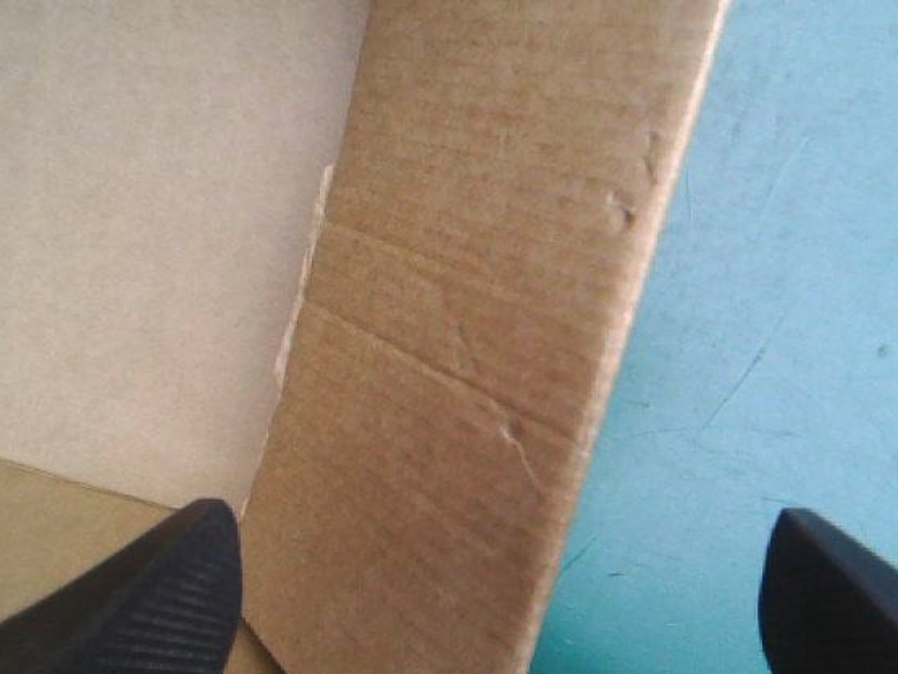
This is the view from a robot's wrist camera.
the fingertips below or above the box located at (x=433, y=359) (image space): below
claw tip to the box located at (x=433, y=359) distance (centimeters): 5.5
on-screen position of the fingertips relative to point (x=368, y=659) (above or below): above
